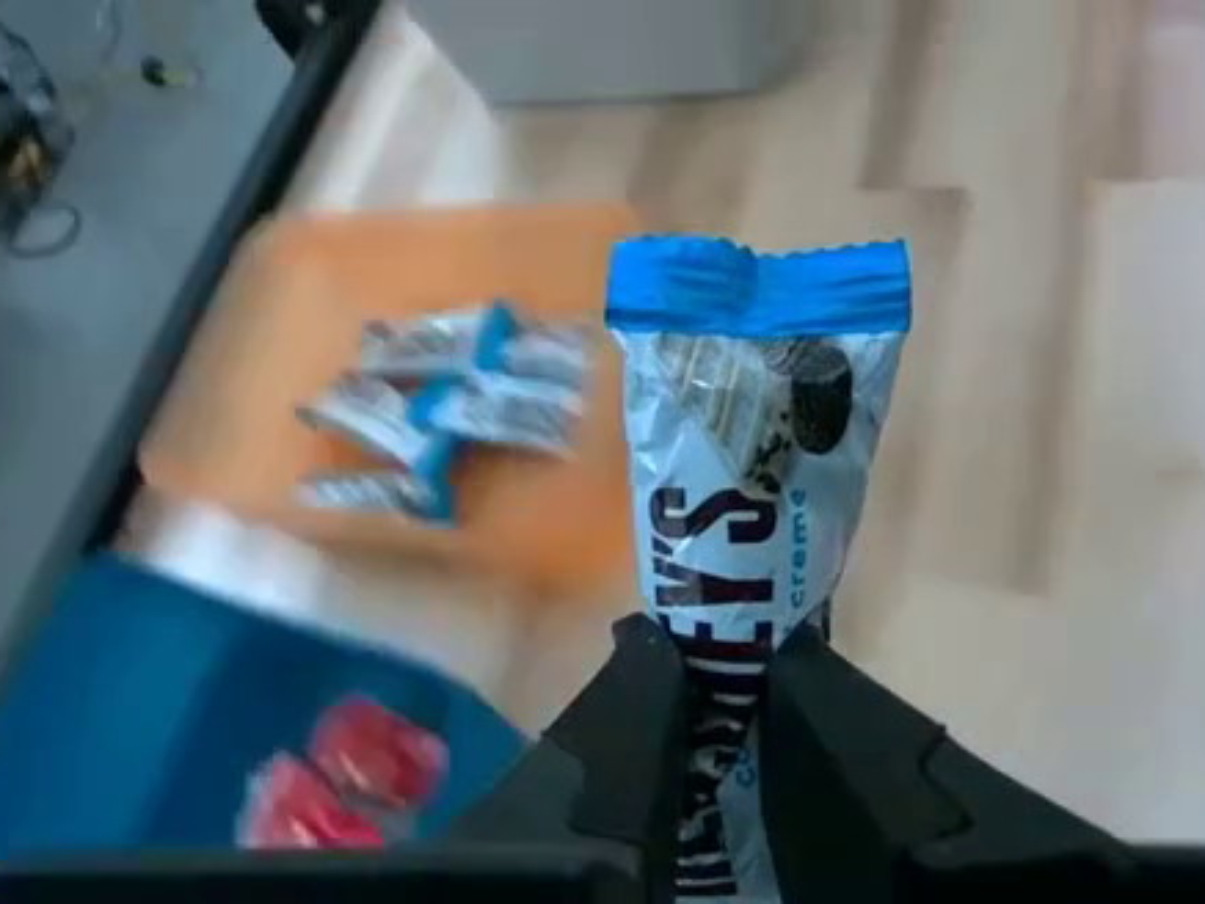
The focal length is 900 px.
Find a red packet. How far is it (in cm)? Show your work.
Position in the image: (379, 753)
Opposite edges: (356, 795), (398, 717)
Apparent size = √((398 − 356)² + (795 − 717)²) = 89 px
Real size ≈ 2.9 cm
Depth = focal length × real size / apparent size = 900 × 2.9 / 89 = 29.3 cm
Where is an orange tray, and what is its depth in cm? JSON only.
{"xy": [329, 271], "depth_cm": 38.9}
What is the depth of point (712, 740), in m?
0.10
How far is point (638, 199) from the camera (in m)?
0.39
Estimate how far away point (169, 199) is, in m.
2.15
